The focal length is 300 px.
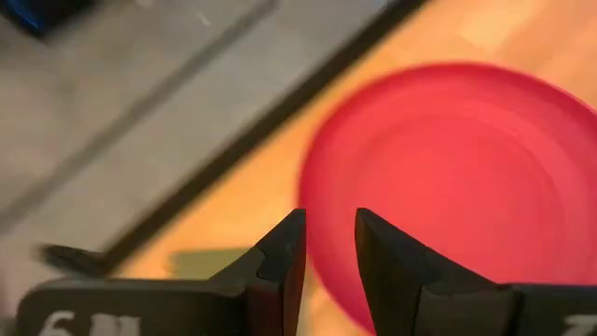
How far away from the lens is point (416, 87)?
0.307 m

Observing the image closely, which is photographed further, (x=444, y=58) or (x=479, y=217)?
(x=444, y=58)

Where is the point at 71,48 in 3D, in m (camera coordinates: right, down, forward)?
(-1.309, -0.700, 1.700)

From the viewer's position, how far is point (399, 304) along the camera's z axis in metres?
0.068

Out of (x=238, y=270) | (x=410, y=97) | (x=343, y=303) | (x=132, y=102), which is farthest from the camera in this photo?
(x=132, y=102)

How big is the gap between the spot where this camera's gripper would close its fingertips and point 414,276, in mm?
50

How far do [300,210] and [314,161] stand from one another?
190 millimetres

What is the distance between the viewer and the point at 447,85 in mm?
303

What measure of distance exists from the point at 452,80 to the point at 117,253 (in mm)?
384

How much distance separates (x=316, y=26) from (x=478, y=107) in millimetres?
1295

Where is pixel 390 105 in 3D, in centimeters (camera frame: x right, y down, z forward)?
(9.1, -6.6, 30.7)

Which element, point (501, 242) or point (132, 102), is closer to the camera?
point (501, 242)

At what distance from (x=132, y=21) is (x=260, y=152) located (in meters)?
1.853

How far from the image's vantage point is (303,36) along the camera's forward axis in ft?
4.628

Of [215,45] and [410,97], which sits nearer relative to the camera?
[410,97]

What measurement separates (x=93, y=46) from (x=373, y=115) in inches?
76.67

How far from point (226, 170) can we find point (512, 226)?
266mm

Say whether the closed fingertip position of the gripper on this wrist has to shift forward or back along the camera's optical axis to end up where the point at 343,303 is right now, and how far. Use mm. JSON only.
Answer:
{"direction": "forward", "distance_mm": 127}

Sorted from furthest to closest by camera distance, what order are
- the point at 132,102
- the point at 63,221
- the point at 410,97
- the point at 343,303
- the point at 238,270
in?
1. the point at 132,102
2. the point at 63,221
3. the point at 410,97
4. the point at 343,303
5. the point at 238,270

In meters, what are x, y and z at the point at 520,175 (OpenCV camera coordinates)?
(0.188, 0.003, 0.257)

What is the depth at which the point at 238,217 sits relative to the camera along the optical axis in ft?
0.962

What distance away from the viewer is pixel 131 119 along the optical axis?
139.2 centimetres

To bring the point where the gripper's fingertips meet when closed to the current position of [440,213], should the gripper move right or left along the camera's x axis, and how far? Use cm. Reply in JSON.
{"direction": "right", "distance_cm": 10.9}

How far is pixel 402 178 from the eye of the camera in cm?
27.7

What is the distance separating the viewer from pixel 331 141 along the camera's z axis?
29.8cm

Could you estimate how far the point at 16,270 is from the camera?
116.9cm

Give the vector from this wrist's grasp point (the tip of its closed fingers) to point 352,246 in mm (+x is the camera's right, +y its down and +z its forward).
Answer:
(34, 47, 152)
